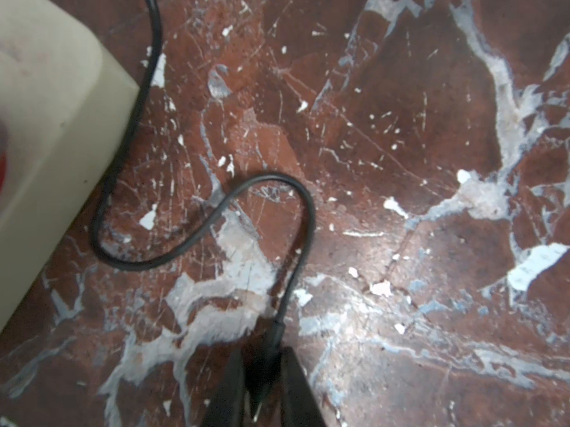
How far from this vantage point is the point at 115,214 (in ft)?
0.30

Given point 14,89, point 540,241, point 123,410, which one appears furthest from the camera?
point 540,241

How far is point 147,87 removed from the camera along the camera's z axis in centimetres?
9.3

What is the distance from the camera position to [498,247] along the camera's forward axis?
0.11 m

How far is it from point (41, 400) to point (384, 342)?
121 millimetres

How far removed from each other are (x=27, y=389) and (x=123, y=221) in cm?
6.2

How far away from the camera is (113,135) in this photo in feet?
0.27

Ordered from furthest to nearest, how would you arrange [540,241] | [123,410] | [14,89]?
[540,241]
[123,410]
[14,89]

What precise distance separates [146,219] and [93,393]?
5.9cm

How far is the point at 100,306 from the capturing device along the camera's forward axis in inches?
3.58

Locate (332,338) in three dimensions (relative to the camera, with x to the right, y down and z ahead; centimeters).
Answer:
(1.7, 4.2, 10.4)

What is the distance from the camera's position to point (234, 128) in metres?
0.10

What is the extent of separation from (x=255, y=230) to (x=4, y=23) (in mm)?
87

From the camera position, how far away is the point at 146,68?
0.09m

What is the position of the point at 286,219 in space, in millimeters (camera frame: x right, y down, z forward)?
(0, 2, 102)

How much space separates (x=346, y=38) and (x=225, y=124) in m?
0.06

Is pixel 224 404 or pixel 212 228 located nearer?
pixel 224 404

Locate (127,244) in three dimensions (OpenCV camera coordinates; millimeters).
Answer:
(-56, 10, 93)

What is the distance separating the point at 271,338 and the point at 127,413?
0.180 feet

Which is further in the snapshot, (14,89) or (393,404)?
(393,404)

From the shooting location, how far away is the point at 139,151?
3.69 inches

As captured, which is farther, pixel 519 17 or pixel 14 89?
pixel 519 17

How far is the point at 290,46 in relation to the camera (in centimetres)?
10.3
